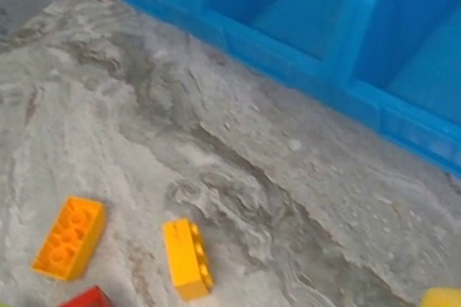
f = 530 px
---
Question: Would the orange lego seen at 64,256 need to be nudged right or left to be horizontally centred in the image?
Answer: right

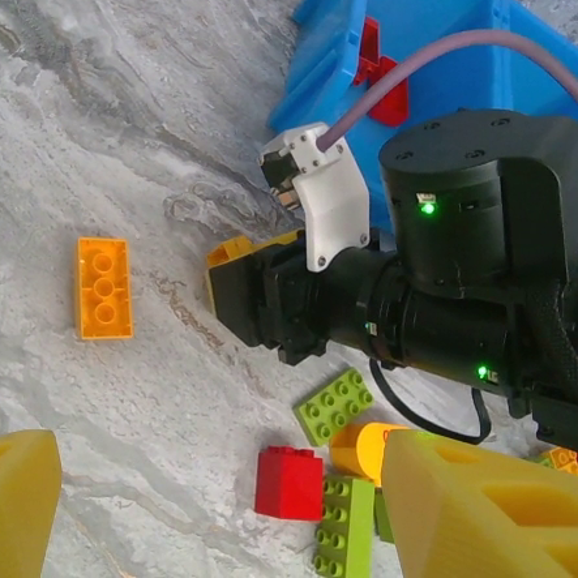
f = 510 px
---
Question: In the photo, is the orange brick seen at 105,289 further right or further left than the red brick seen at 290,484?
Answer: left

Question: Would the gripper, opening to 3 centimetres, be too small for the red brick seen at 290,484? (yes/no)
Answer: yes

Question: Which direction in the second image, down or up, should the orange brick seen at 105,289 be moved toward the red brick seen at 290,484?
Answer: down

